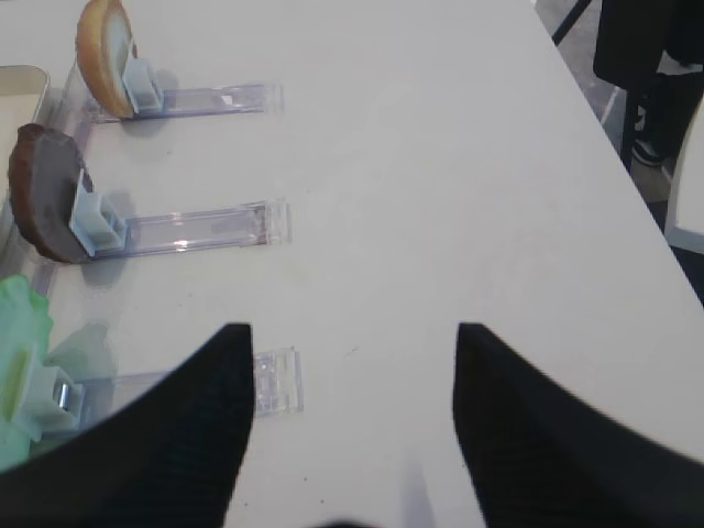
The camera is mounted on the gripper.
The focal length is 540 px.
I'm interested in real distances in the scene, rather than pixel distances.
A straight line from the spot at pixel (279,25) to the spot at pixel (656,272) would be 0.421 meters long.
Measured from the camera, the farther of the spot at pixel (656,272) and the spot at pixel (221,127) is the spot at pixel (221,127).
Looking through the camera, the spot at pixel (279,25) is about 0.561 meters away.
Looking through the camera, the spot at pixel (208,464) is about 0.089 meters away.
The camera's distance to the spot at pixel (482,46) comes out to 0.539 meters.
Along the camera's viewing axis, the spot at pixel (542,496) is 0.072 meters out.
The camera's distance to the spot at pixel (34,411) comes out to 0.291 meters.
The segment joining the spot at pixel (34,411) and the spot at pixel (482,46) has a length of 0.484 meters.
